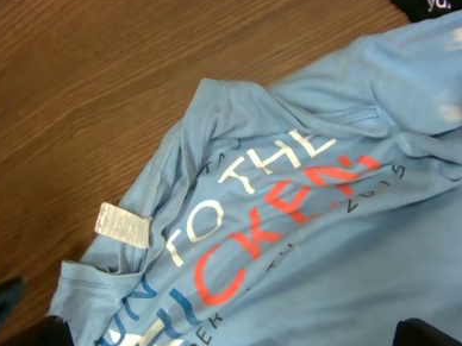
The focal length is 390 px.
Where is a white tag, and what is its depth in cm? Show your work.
Pixel: (122, 226)
Edges: (120, 241), (129, 213)
Size in the image = √((129 - 120)² + (241 - 213)²) = 29 px
Physical size ≈ 2.5 cm
Distance from the camera = focal length × physical size / size in the image = 390 × 2.5 / 29 = 33.6 cm
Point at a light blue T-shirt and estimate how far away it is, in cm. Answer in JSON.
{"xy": [379, 193], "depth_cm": 28.5}
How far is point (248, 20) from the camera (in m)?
0.322
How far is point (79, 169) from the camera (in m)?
0.353
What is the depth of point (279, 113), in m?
0.307
